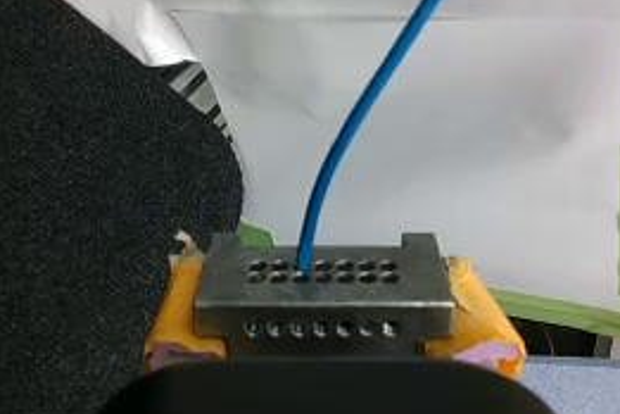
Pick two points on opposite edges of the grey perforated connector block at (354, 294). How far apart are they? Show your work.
Real size ≈ 4.1 cm
Edge pixels: (197, 296), (449, 293)
Size in pixels = sqrt((449 - 197)^2 + (296 - 293)^2) = 252 px
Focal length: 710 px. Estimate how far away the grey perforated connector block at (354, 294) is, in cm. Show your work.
Depth = focal length * real size / size in pixels = 710 * 4.1 / 252 = 11.6 cm
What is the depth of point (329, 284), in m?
0.12
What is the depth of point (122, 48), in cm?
47.1
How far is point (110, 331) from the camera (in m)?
0.41
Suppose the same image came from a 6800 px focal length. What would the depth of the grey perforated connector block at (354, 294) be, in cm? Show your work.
Depth = focal length * real size / size in pixels = 6800 * 4.1 / 252 = 110.6 cm
